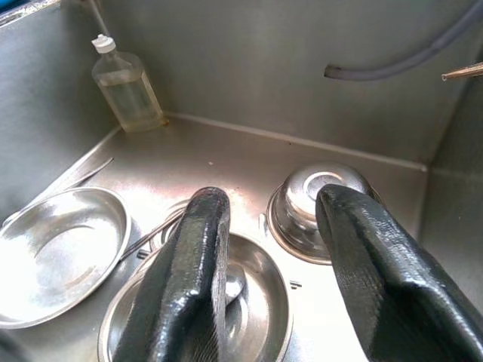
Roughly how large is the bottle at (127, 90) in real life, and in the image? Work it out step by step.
Physical size ≈ 17.1 cm
Endpoints: (99, 34), (147, 129)
Size in the image = √((147 - 99)² + (129 - 34)²) = 106 px
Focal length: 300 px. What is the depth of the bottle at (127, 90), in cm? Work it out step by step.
Depth = focal length × physical size / size in the image = 300 × 17.1 / 106 = 48.4 cm
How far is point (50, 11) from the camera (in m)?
0.429
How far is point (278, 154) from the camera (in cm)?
46.2
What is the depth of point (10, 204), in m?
0.448
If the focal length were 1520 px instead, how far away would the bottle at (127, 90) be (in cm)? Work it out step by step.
Depth = focal length × physical size / size in the image = 1520 × 17.1 / 106 = 245.2 cm
